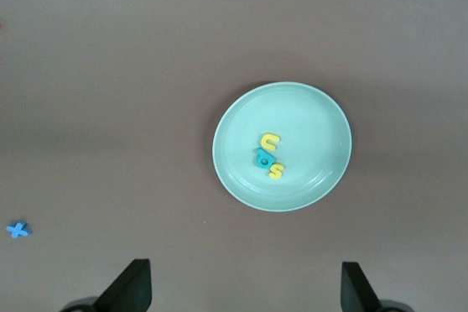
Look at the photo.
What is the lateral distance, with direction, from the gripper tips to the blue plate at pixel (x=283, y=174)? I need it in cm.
right: 3.4

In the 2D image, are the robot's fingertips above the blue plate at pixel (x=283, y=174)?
no

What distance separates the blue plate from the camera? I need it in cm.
49.7

